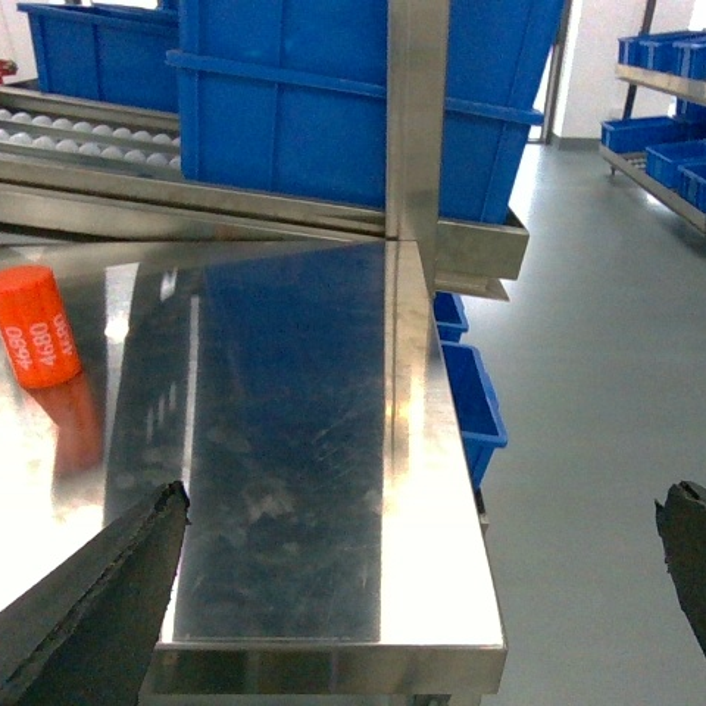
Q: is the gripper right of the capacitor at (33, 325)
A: yes
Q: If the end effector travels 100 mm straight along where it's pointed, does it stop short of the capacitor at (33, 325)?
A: yes
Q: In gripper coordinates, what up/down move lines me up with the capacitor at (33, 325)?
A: down: 118 mm
